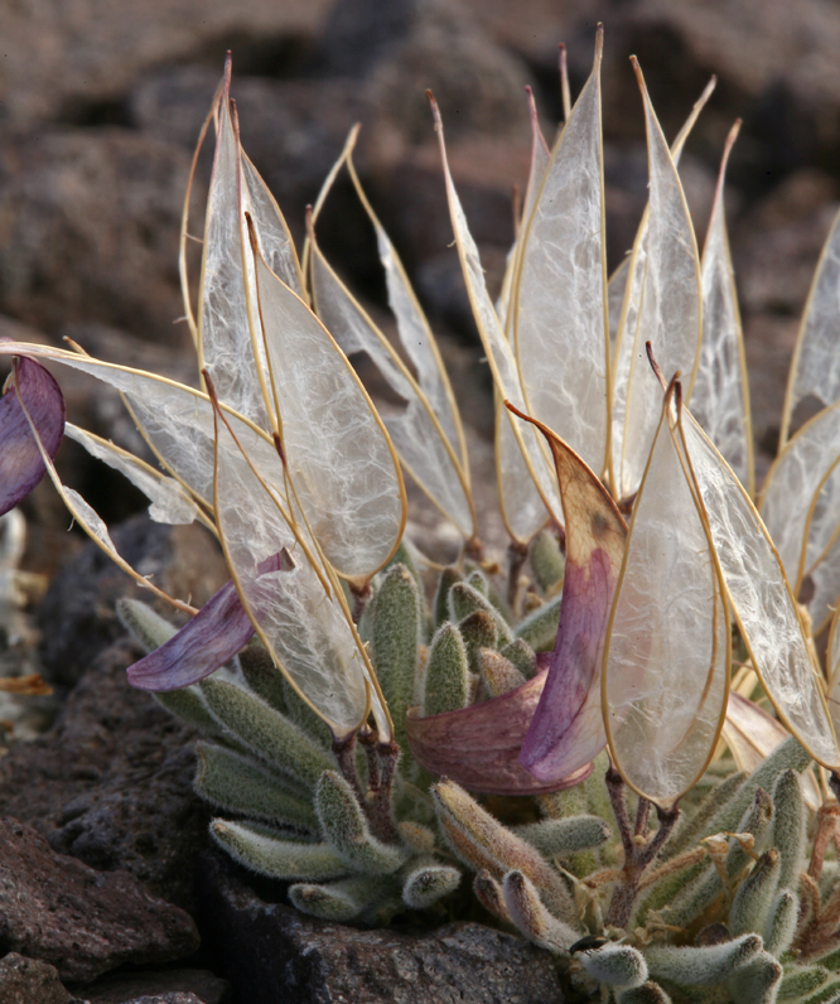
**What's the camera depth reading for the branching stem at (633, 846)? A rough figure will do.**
Approximately 12 cm

